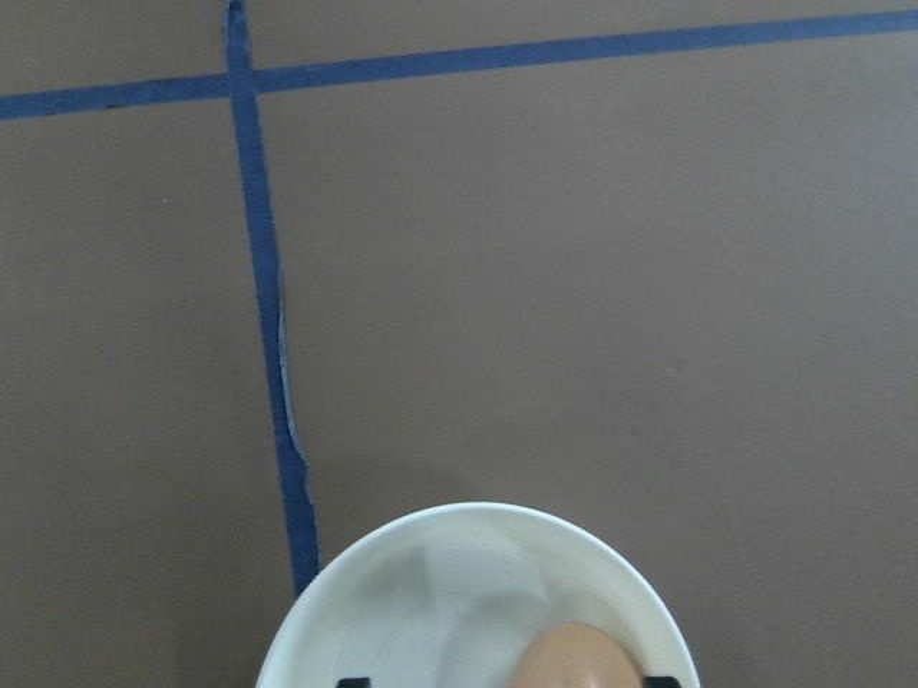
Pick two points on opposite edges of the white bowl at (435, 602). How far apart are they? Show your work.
Real size: about 10.5 cm
Edges: (301, 595), (656, 595)
Size in pixels = 656 - 301 = 355 px
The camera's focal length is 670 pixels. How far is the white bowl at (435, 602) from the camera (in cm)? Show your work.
Distance from the camera = focal length * real size / size in pixels = 670 * 10.5 / 355 = 19.8 cm
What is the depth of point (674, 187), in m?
0.265
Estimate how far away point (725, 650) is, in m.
0.232
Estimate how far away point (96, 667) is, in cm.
21.1
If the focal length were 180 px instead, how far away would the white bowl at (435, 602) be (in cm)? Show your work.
Distance from the camera = focal length * real size / size in pixels = 180 * 10.5 / 355 = 5.3 cm
